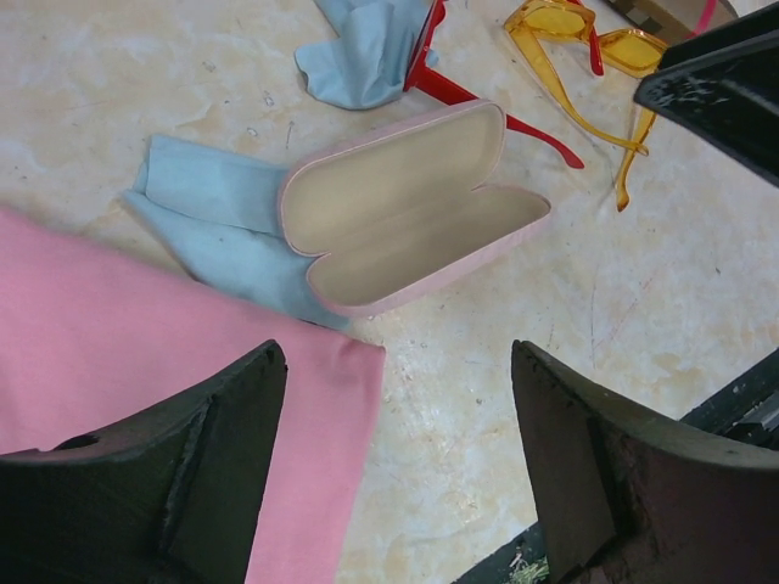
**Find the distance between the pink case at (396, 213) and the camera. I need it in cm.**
30.7 centimeters

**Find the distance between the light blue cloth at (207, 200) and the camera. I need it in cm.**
26.3 centimeters

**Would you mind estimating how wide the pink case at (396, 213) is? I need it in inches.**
3.8 inches

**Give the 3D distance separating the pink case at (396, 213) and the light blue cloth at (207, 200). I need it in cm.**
11.4 centimeters

